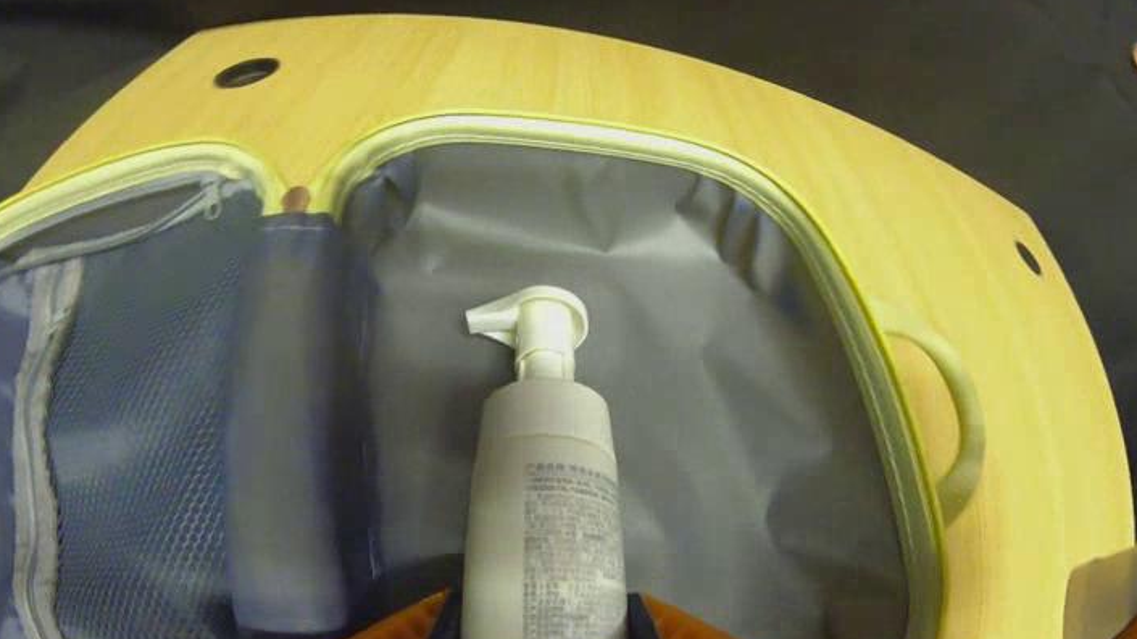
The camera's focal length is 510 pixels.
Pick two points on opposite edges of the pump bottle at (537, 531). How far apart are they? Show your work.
Physical size ≈ 4.3 cm
Edge pixels: (466, 531), (621, 531)
Size in pixels = 621 − 466 = 155 px
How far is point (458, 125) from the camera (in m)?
0.193
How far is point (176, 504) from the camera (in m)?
0.133
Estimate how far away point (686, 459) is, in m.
0.213
